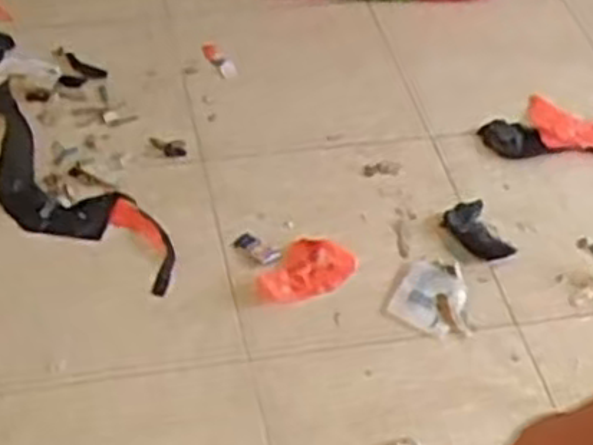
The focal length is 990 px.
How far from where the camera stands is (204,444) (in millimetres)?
940

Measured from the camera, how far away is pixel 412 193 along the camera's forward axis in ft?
3.875

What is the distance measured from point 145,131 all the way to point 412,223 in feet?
1.086

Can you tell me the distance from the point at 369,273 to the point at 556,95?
43.3 centimetres

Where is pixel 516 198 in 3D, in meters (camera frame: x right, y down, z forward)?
(0.263, -0.029, 1.200)

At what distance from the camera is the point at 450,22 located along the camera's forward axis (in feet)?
4.585

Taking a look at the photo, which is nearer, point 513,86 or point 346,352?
point 346,352

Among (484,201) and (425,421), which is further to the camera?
(484,201)

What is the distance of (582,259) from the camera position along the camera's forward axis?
115.3cm

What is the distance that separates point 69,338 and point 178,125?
1.045 ft

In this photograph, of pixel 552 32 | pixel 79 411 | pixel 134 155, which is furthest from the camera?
pixel 552 32

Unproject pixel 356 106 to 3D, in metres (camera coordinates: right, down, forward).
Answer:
(0.076, -0.146, 1.251)

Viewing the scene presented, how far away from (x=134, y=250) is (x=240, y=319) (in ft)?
0.446

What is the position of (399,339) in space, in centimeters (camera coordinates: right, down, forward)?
(10.8, 12.3, 104.6)

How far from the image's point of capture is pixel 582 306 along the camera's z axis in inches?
43.72

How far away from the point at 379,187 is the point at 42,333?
437 millimetres

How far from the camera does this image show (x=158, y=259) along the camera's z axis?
3.424ft

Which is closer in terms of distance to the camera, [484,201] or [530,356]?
[530,356]

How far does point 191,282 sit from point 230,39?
1.284 ft

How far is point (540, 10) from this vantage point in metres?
1.453

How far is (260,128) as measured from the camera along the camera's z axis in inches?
47.10

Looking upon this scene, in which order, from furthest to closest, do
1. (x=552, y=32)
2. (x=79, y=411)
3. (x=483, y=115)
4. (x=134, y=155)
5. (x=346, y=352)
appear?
1. (x=552, y=32)
2. (x=483, y=115)
3. (x=134, y=155)
4. (x=346, y=352)
5. (x=79, y=411)

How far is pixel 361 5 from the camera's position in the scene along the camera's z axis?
1.393 meters
